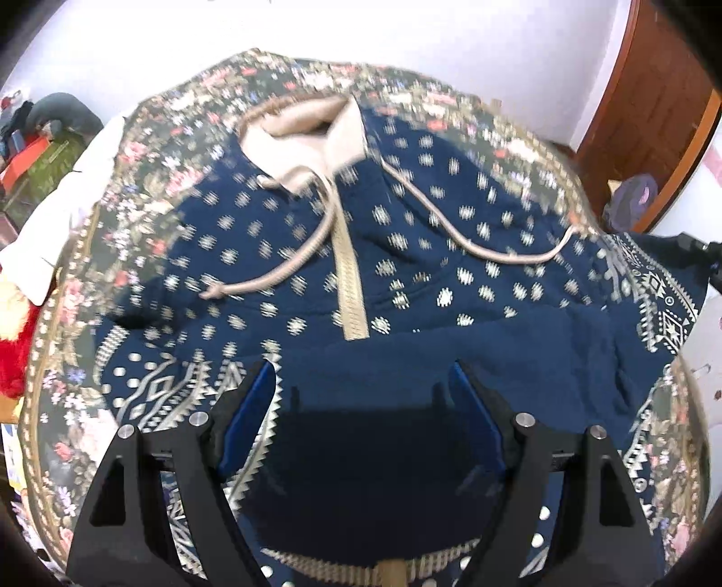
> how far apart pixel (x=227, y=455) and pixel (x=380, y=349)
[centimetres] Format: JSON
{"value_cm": 11.7}
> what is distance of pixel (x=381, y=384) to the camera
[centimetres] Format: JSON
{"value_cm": 15.7}
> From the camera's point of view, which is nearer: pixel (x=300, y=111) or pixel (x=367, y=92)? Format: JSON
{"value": "pixel (x=300, y=111)"}
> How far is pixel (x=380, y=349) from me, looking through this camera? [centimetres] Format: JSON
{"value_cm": 16.8}
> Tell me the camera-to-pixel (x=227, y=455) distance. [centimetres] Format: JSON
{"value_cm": 6.2}
